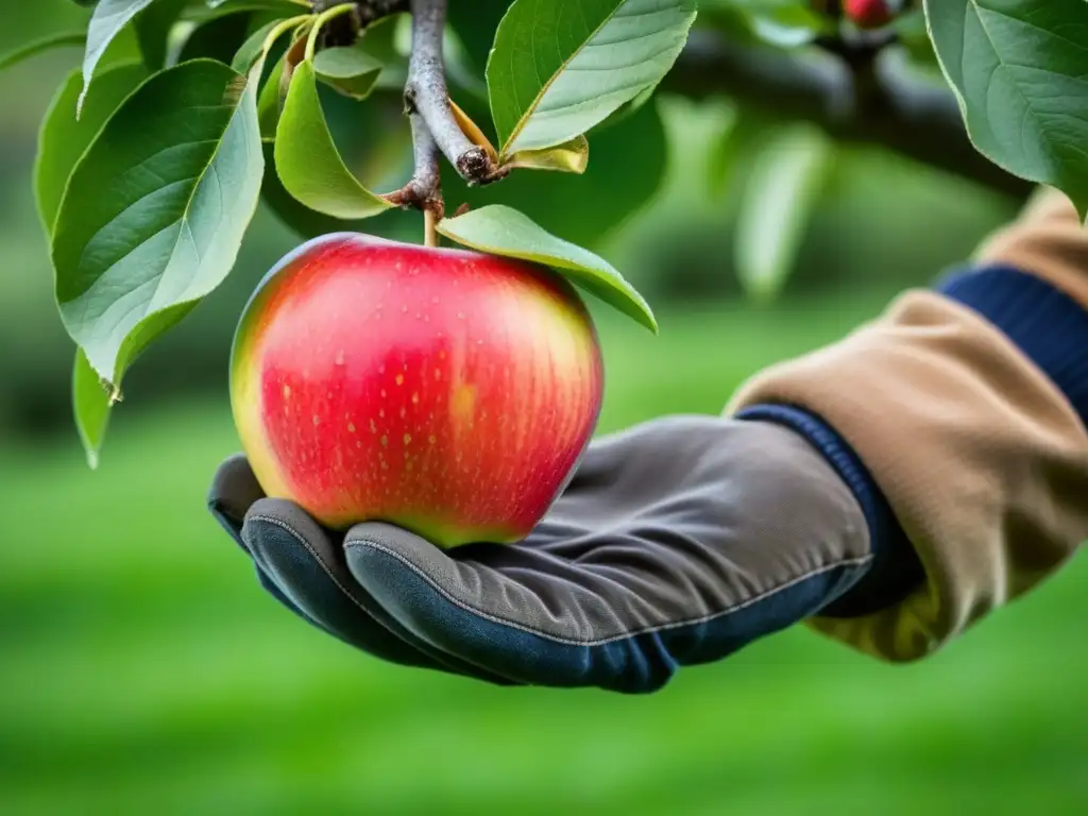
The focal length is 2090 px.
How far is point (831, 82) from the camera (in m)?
0.641
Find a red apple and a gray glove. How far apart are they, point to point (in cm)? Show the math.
Red apple: pixel (413, 388), depth ≈ 43.5 cm
Gray glove: pixel (606, 559), depth ≈ 52.0 cm
Difference in the image plane ≈ 6.0 cm
Depth difference = 52.0 − 43.5 = 8.5 cm
Distance = √(difference in the image plane² + depth difference²) = √(6.0² + 8.5²) = 10.4 cm
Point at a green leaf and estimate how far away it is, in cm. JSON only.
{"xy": [156, 210], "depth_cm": 42.7}
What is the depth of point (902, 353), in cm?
61.1
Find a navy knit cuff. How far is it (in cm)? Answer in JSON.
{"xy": [874, 507], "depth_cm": 57.4}
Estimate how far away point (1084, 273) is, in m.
0.646
